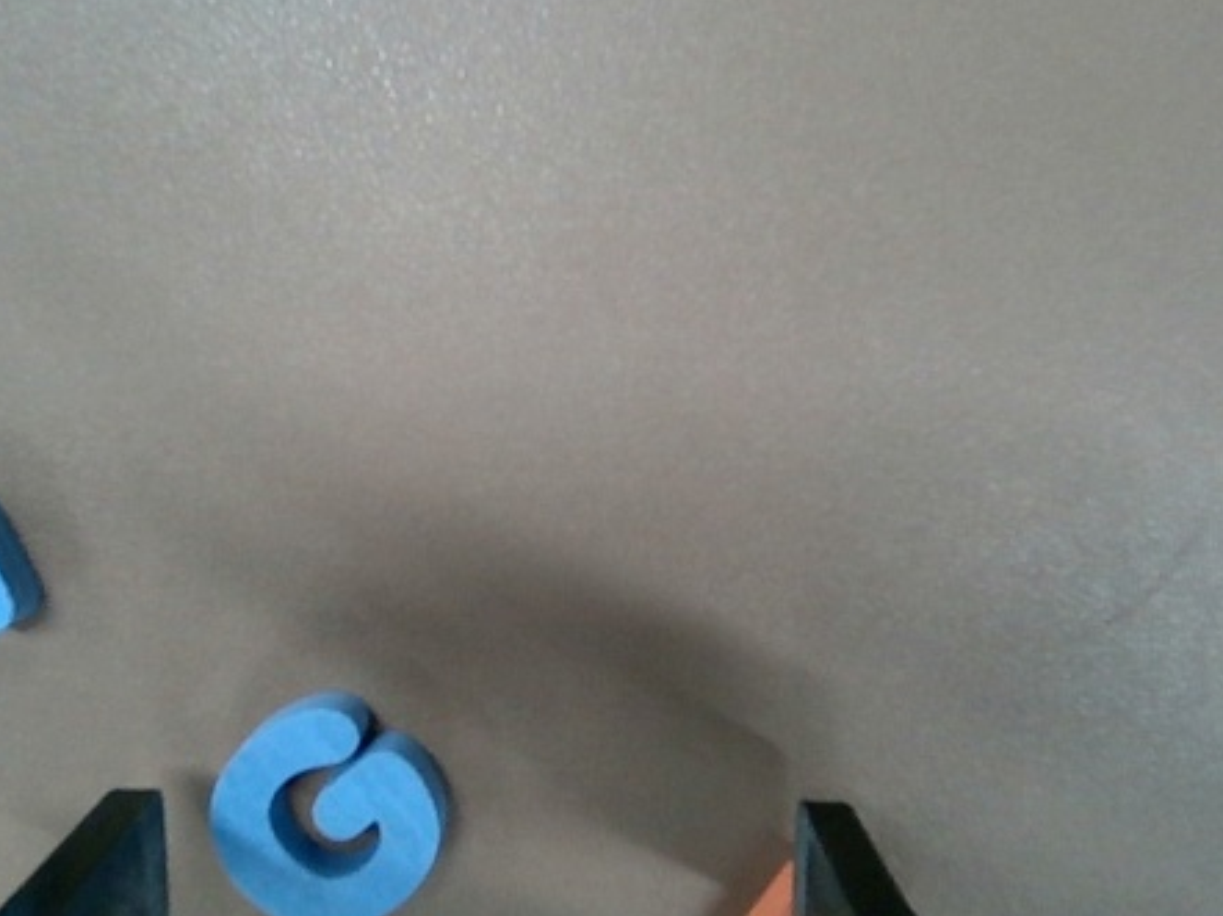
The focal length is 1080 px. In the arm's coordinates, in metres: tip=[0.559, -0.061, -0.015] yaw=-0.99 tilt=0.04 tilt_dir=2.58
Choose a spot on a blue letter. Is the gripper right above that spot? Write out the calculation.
Blue letter: at (383, 798)
Spot straight below the gripper: (480, 849)
Offset right in the picture: about -0.012 m
Offset up in the picture: about 0.015 m
Picture right, in the arm's axes = (cos(yaw), sin(yaw)) = (cos(-0.99), sin(-0.99)) = (0.549, -0.836)
Picture up, in the arm's axes = (-sin(yaw), cos(yaw)) = (0.836, 0.549)
Move = offset right * picture right + offset up * picture up = -0.012 * (0.549, -0.836) + 0.015 * (0.836, 0.549) = (0.006, 0.018) m
Goal = tip + move = (0.559, -0.061) + (0.006, 0.018) = (0.565, -0.043) m
Distance to move = sqrt(0.006^2 + 0.018^2) = 0.019 m
Lined up (within 0.02 m)? 0.019 < 0.02, so yes
